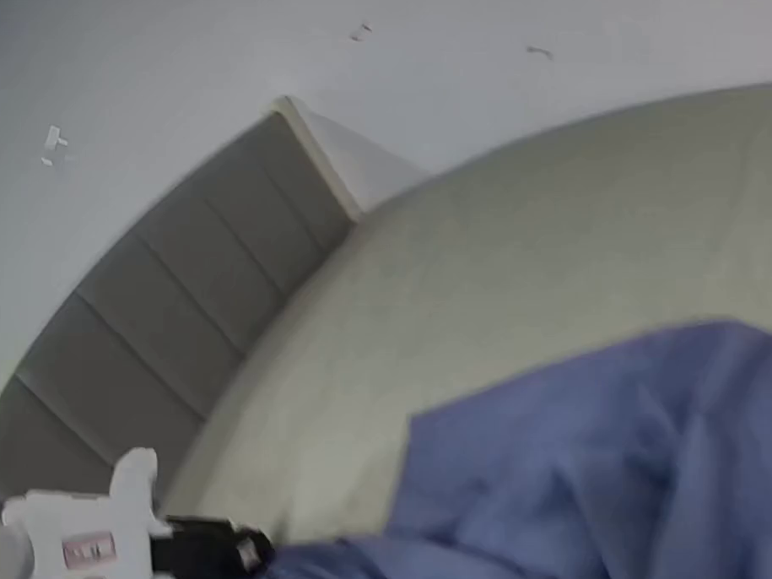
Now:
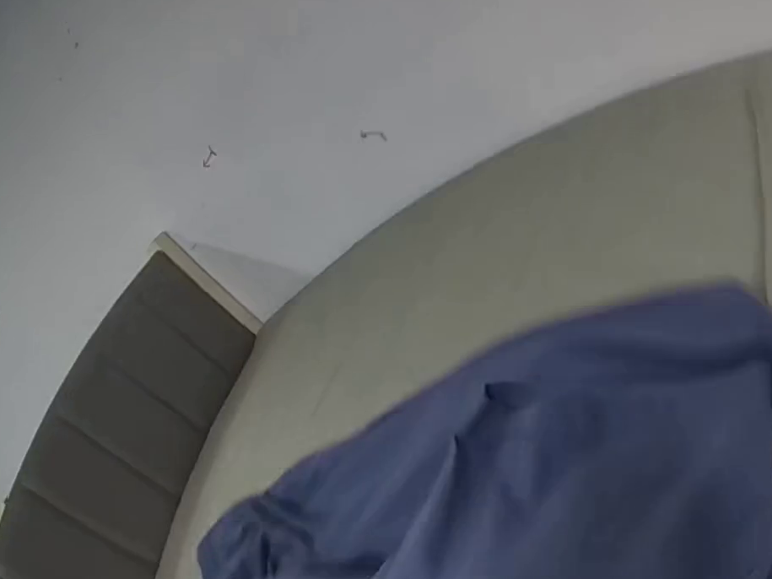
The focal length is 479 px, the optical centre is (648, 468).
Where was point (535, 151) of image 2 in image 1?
[704, 106]
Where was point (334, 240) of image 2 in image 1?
[462, 145]
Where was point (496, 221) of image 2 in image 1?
[686, 149]
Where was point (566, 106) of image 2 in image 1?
[728, 77]
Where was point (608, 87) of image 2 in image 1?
[771, 71]
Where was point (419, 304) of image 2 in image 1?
[612, 196]
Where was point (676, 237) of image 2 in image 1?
out of view
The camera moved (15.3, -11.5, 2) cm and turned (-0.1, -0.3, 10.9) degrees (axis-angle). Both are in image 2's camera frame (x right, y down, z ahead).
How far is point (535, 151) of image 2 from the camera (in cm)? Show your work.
Match in image 1: (704, 106)
Lens distortion: too large to triangulate
Depth ≈ 61.4 cm
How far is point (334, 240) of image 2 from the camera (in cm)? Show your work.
Match in image 1: (462, 145)
Lens distortion: too large to triangulate
Depth ≈ 80.2 cm
